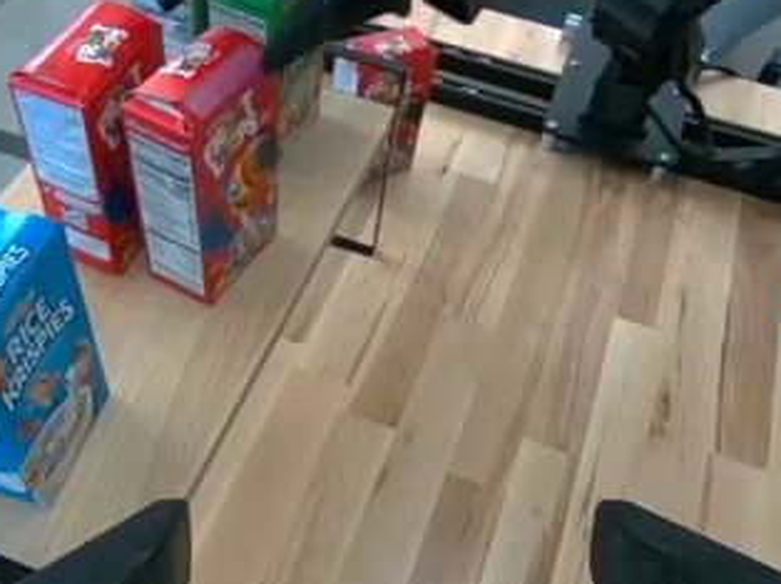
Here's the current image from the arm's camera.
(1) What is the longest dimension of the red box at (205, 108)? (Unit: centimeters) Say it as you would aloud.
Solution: Thirteen centimetres.
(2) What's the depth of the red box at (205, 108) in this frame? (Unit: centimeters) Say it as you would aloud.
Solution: Thirty-six centimetres.
